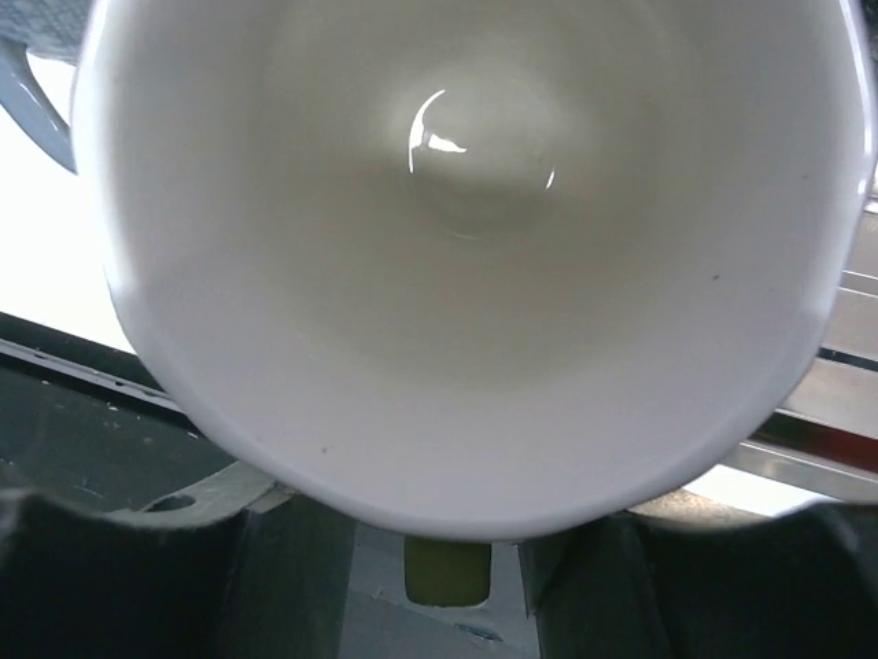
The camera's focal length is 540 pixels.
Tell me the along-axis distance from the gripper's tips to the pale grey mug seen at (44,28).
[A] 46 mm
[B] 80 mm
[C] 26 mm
[A] 46 mm
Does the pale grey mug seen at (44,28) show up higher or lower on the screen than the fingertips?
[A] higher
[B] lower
[A] higher
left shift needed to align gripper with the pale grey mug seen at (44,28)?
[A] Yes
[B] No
[A] Yes
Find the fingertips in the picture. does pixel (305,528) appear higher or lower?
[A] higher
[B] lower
[B] lower
